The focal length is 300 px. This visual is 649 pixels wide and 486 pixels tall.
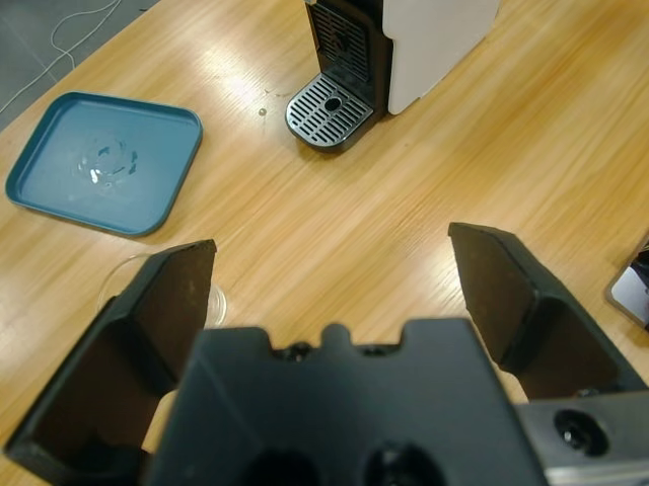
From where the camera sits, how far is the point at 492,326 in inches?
3.72

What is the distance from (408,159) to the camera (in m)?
0.335

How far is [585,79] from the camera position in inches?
13.28

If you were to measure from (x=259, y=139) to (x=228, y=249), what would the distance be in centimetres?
14.1

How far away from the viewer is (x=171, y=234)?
0.341 m

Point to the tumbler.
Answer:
[119, 286]

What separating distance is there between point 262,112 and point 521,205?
31.5 centimetres

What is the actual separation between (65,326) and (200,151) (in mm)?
248

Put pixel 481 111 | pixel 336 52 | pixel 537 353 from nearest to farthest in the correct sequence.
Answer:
pixel 537 353, pixel 336 52, pixel 481 111

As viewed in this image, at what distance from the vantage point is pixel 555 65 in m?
0.347

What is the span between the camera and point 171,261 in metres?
0.094

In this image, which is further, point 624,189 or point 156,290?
point 624,189

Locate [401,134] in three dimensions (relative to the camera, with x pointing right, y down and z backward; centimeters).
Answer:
(8.0, -14.7, -34.4)

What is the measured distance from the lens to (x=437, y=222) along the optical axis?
1.025 feet

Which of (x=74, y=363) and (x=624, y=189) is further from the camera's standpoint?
(x=624, y=189)

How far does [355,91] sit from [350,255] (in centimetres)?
18.1

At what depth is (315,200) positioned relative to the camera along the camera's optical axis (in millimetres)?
334

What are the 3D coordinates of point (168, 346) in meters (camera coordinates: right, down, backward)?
(-0.047, 0.024, -0.087)
